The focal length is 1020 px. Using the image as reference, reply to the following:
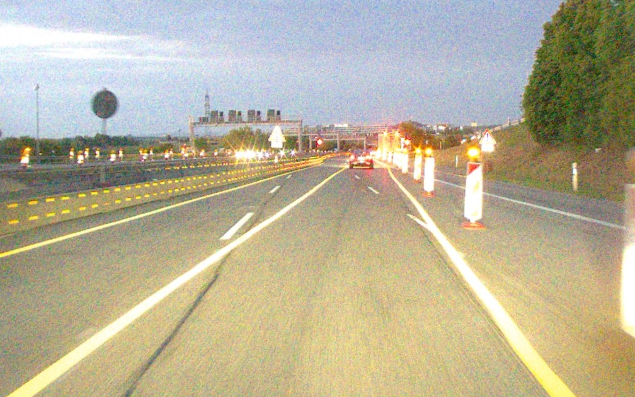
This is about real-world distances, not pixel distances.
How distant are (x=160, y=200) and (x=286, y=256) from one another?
15.1 meters

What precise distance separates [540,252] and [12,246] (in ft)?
26.2

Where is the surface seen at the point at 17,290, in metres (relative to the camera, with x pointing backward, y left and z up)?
(-11.00, 3.18, -0.92)

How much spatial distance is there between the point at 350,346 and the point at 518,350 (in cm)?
128

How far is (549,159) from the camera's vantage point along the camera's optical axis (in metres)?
61.1

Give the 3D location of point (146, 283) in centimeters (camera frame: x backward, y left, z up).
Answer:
(-1153, 191, -90)

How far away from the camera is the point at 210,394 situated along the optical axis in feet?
21.3

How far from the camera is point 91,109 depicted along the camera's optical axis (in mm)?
28097

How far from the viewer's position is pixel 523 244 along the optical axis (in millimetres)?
16286

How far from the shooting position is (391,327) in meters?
8.76

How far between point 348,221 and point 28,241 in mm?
7144

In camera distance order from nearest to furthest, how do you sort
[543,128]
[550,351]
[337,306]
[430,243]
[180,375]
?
[180,375], [550,351], [337,306], [430,243], [543,128]

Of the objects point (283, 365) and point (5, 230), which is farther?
point (5, 230)

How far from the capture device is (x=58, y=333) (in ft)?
27.9

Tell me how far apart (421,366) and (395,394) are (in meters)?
0.87

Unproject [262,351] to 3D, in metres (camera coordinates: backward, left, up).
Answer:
(-7.77, 0.41, -1.10)

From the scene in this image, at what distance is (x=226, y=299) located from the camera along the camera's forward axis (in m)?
10.4

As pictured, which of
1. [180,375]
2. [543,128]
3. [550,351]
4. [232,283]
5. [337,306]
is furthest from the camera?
[543,128]

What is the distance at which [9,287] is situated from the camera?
442 inches

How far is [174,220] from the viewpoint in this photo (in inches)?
845

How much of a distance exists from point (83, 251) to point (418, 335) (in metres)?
7.93

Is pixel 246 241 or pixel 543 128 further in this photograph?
pixel 543 128
